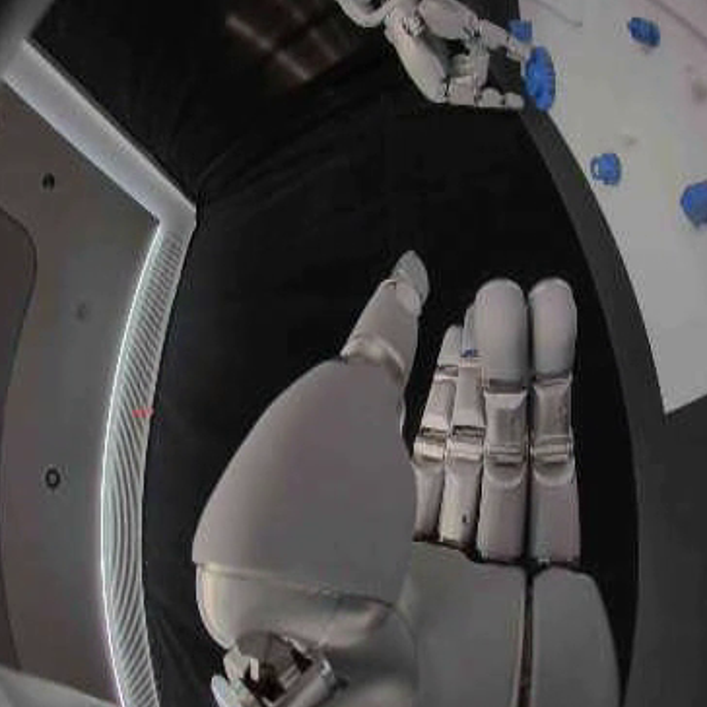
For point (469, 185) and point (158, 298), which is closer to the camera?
point (469, 185)

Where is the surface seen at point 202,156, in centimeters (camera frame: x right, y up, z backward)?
(-93.5, 97.0, -133.9)

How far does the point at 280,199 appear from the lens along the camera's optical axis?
1.169 metres

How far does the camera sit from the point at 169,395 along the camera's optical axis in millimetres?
1080

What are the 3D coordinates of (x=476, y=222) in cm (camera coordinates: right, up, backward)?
(34.3, 30.9, -67.5)

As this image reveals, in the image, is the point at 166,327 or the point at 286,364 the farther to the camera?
the point at 166,327

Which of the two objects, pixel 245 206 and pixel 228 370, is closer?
pixel 228 370

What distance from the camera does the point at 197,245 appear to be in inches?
57.00

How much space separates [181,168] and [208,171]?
0.188 metres

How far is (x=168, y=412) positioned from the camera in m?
1.046

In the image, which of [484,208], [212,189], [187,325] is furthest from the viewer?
[212,189]

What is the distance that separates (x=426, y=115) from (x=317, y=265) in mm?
716

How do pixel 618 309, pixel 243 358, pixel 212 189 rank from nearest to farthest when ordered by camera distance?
1. pixel 618 309
2. pixel 243 358
3. pixel 212 189

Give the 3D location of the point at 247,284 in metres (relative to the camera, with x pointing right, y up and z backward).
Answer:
(-0.436, 0.231, -1.044)

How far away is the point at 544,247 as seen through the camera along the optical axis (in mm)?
549

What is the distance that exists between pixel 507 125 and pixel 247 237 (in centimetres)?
115.8

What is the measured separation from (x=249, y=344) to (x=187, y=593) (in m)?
0.798

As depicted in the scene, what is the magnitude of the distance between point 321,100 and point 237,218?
0.674 metres

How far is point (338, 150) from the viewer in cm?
110.8

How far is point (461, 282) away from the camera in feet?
2.057

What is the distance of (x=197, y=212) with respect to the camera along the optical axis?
5.268 ft

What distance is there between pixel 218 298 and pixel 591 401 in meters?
1.335

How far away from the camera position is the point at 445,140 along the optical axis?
2.776ft
